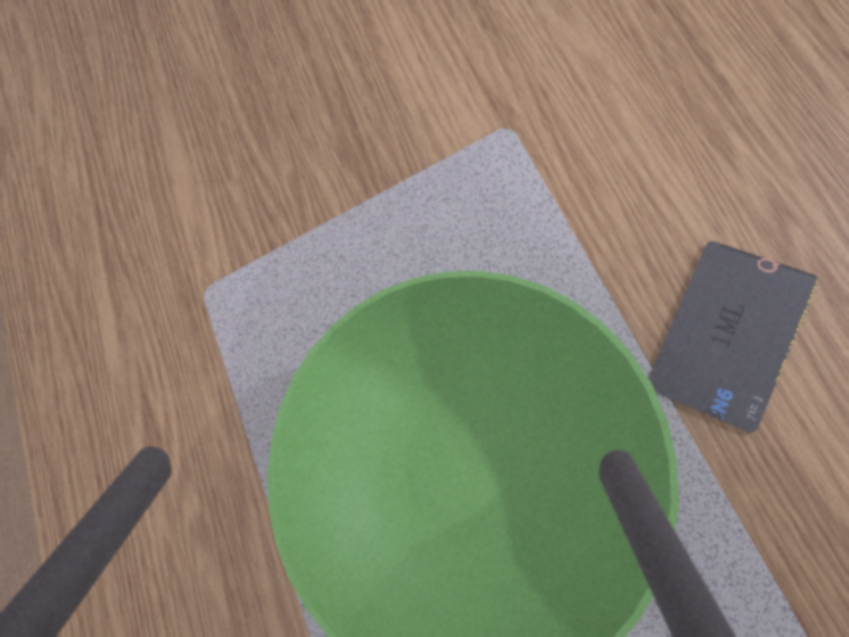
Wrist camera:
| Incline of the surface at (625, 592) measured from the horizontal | 68 deg |
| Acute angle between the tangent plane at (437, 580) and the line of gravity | 57 deg |
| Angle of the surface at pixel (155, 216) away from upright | 90 deg |
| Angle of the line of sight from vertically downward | 19 deg |
